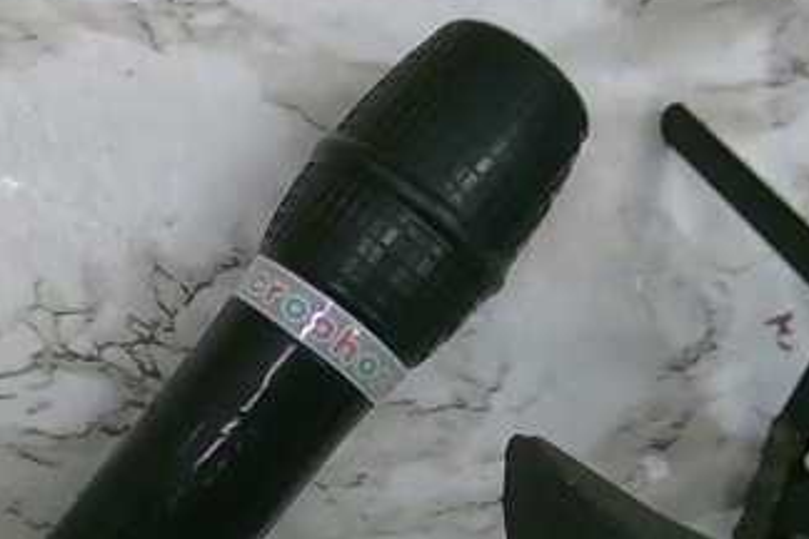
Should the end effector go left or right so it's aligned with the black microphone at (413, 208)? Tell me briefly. From the hand's current position, the black microphone at (413, 208) is to the right.
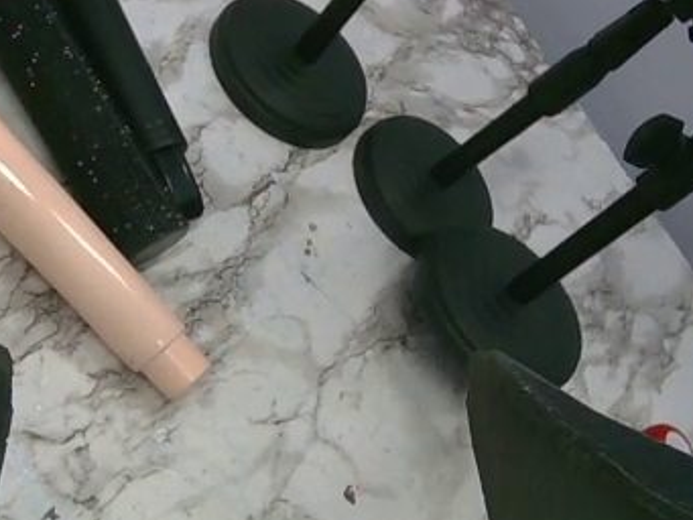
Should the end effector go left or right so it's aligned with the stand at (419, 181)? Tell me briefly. From the hand's current position, the stand at (419, 181) is to the right.
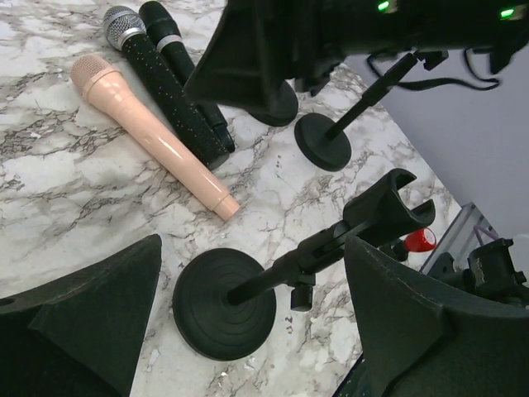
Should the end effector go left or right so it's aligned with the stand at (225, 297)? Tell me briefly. From the hand's current position, the stand at (225, 297) is to the left.
